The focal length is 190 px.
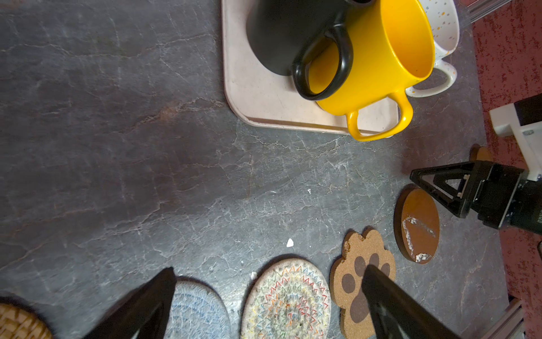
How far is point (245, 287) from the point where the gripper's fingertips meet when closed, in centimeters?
10.7

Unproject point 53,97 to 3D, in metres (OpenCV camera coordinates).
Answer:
(-0.153, -0.047, 0.136)

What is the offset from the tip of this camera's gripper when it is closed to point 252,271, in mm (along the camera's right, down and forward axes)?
(-16, 44, 93)

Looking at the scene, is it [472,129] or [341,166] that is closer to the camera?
[341,166]

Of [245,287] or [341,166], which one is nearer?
[245,287]

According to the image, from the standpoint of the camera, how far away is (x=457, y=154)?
404 millimetres

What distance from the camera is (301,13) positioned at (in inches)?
5.85

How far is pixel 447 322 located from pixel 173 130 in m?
0.509

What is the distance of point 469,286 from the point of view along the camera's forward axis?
0.375 metres

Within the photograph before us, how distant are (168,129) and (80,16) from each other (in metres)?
0.099

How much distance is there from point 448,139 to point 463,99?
13.4 cm

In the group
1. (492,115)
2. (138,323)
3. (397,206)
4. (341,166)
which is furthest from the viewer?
(492,115)

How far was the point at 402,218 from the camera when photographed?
0.287 metres

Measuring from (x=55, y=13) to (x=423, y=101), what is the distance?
506 millimetres

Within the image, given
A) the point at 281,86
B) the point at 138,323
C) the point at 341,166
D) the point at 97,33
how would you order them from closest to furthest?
1. the point at 138,323
2. the point at 97,33
3. the point at 281,86
4. the point at 341,166

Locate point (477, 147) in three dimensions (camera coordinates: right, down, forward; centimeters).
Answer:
(48.5, -4.5, 44.4)

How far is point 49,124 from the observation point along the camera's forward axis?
0.133 m

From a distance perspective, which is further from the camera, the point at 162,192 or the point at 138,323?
the point at 162,192

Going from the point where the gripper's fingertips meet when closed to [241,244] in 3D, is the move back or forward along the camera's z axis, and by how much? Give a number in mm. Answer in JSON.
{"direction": "forward", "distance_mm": 91}

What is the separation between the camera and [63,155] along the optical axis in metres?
0.135

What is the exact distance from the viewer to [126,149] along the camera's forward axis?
15.1 cm

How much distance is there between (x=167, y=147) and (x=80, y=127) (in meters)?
0.058

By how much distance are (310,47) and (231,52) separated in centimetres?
7.9

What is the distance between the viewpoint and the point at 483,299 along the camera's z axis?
395 mm

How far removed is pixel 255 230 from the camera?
19.2 centimetres

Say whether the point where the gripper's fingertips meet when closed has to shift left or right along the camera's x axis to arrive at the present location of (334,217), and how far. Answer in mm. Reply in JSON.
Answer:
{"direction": "right", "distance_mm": 83}

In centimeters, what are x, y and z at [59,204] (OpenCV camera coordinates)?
(-14.5, 2.4, 13.2)
